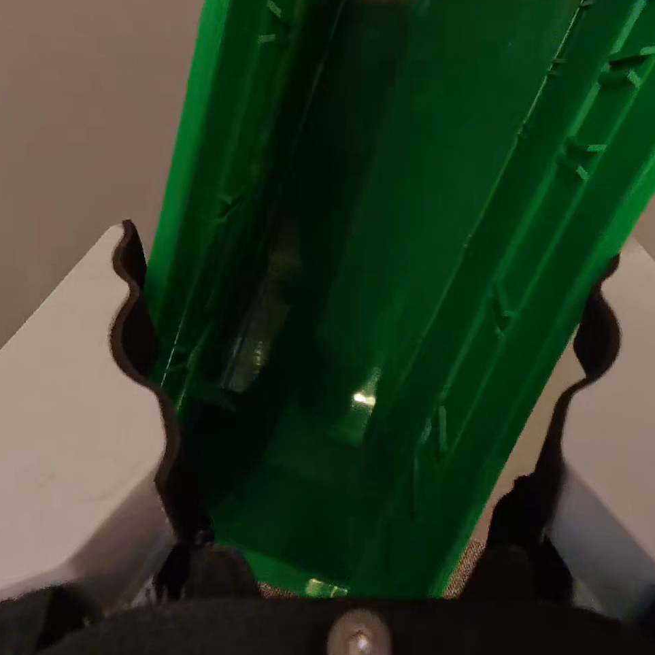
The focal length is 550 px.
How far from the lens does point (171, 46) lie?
9.22 inches

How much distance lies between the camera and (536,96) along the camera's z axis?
181mm

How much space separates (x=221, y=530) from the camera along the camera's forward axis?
219mm

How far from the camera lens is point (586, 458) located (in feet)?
0.23

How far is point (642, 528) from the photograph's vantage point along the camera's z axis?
0.208ft

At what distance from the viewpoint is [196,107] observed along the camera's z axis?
11.0cm

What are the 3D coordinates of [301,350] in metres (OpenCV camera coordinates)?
(-0.010, 0.007, 0.238)

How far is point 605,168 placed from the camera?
0.389 ft

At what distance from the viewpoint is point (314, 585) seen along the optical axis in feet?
0.72

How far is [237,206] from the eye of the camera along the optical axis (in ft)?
0.49

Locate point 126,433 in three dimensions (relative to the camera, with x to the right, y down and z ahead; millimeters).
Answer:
(-26, 13, 78)
